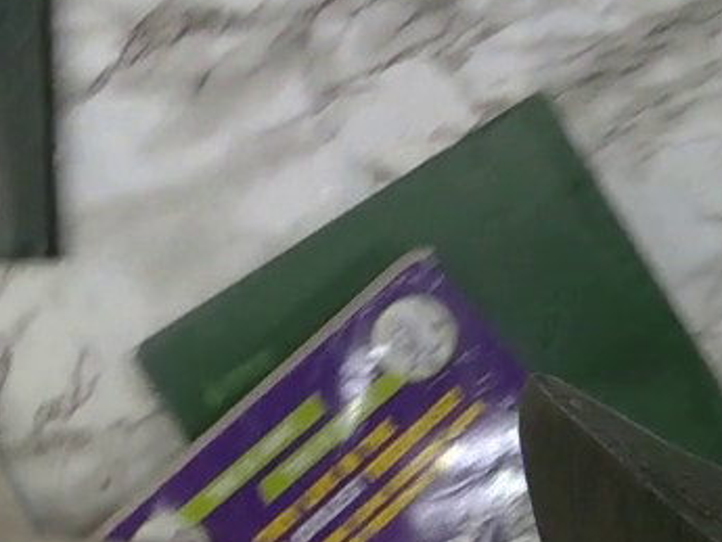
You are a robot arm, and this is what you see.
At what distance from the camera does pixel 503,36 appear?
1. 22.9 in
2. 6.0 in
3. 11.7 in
3
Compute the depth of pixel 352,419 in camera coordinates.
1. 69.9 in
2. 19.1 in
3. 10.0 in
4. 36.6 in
3
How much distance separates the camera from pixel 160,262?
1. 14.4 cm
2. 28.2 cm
2
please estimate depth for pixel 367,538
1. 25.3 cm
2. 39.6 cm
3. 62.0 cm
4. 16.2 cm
1
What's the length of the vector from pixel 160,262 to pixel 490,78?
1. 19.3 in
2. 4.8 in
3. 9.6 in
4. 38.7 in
2
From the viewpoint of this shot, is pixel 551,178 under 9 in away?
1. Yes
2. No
2
